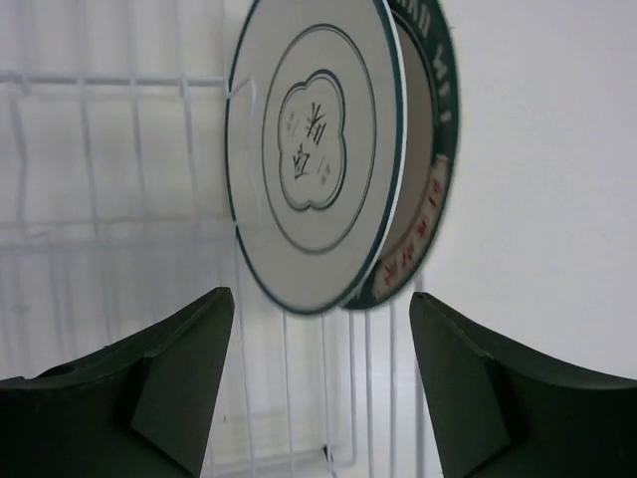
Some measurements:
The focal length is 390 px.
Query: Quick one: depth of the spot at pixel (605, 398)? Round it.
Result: about 5cm
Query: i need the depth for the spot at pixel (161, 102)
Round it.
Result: about 28cm
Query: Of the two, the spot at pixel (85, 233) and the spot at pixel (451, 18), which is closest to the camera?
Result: the spot at pixel (85, 233)
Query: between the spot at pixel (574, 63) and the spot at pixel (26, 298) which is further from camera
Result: the spot at pixel (574, 63)
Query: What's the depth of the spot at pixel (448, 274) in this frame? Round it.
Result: about 34cm
